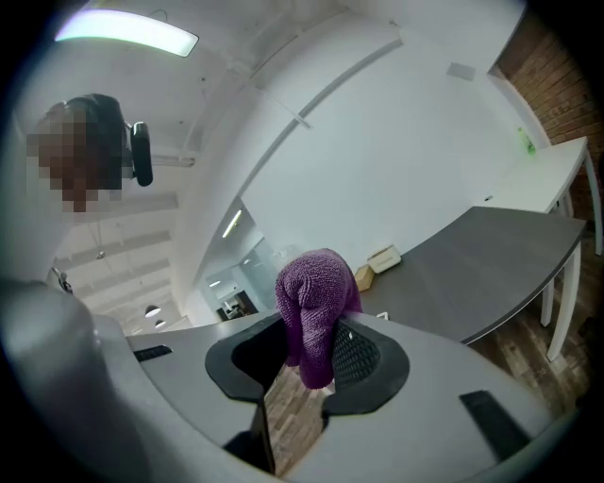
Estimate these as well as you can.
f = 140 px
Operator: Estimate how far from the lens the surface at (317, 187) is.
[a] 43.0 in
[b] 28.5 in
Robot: a
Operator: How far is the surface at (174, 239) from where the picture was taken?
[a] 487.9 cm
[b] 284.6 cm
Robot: b
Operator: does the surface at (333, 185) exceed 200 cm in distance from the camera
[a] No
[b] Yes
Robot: a
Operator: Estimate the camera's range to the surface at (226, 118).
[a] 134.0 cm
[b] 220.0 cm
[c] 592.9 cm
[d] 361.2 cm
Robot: a
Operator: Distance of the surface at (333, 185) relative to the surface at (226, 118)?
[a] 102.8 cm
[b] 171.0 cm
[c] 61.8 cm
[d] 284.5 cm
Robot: b
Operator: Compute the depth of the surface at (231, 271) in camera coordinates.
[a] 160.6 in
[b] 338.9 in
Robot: a
